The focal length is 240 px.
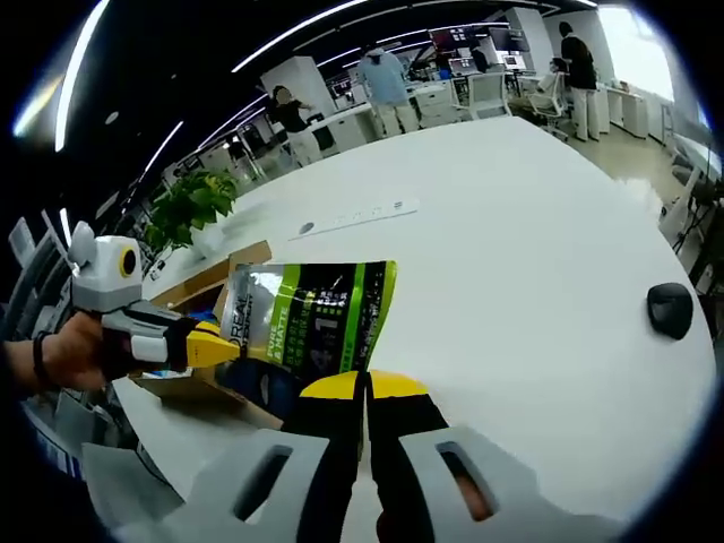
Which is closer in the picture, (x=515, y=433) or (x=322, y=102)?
(x=515, y=433)

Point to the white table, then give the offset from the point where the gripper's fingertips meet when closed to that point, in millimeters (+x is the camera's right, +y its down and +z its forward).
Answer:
(509,226), offset (203, -115, 170)

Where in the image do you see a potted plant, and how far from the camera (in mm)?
(186, 207), 571 mm

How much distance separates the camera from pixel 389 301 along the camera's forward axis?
0.408 ft

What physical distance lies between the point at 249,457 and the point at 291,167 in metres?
5.012

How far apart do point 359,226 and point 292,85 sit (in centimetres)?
574.4

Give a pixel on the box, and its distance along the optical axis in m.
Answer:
(212,276), 0.482 m

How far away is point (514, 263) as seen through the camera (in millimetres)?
254

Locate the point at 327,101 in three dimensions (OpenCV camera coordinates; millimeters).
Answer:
(-830, -3896, 4551)

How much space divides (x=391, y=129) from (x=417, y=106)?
44.6 cm

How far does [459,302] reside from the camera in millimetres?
251

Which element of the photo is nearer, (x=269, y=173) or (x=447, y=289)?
(x=447, y=289)

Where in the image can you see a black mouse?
(671,309)

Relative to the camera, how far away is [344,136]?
274.9 centimetres

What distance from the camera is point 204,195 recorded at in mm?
581

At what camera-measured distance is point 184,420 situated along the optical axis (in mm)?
252

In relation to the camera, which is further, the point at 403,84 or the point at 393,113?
the point at 393,113

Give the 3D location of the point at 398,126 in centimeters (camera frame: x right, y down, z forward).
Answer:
(39.9, -157.8, 230.3)

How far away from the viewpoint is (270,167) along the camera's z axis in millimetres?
4644

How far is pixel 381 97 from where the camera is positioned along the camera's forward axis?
2.005m

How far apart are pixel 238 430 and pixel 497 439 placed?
0.964 feet
